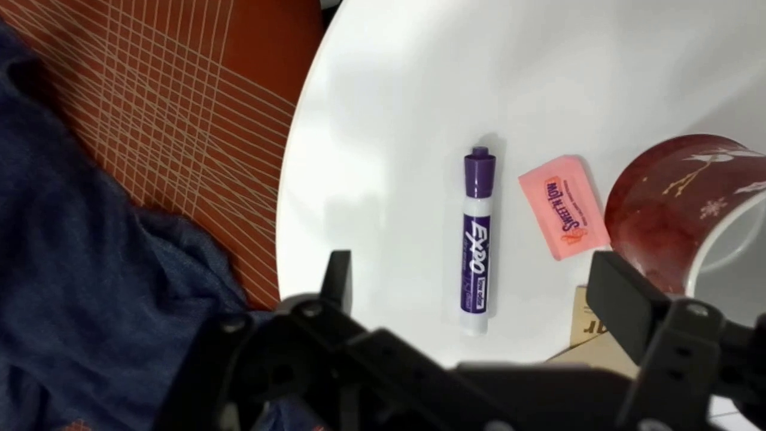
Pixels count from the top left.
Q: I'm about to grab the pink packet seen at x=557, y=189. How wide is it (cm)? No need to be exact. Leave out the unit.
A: 3
